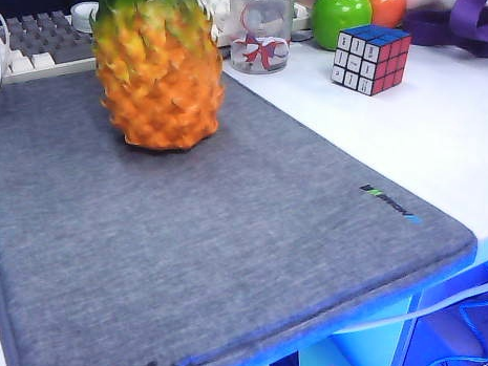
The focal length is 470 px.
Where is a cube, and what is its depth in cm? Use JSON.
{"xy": [370, 54], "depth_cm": 51.6}
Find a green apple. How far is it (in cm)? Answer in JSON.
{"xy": [340, 11], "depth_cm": 62.8}
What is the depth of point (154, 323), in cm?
23.7
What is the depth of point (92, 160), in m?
0.39
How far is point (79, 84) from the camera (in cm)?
51.9
